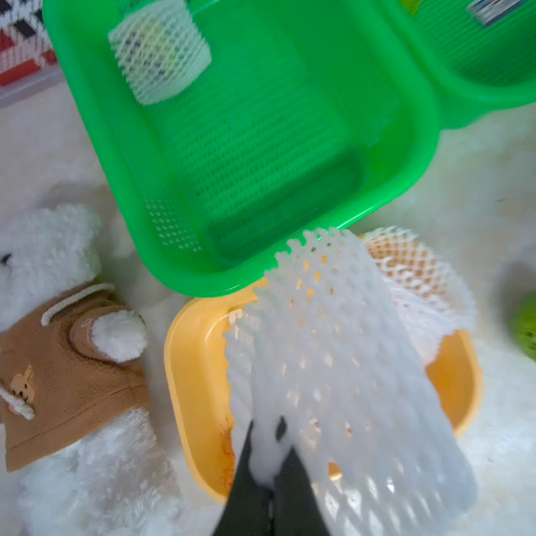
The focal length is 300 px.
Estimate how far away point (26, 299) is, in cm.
26.5
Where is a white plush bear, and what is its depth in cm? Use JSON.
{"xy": [63, 389], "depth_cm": 24.7}
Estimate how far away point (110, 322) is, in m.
0.24
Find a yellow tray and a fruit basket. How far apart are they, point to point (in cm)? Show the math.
Yellow tray: at (197, 365), depth ≈ 30.6 cm
Fruit basket: at (298, 136), depth ≈ 34.8 cm
Difference in the image plane ≈ 25.7 cm
Depth difference = 34.8 - 30.6 = 4.2 cm
Total distance = √(difference in the image plane² + depth difference²) = √(25.7² + 4.2²) = 26.0 cm
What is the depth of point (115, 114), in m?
0.31
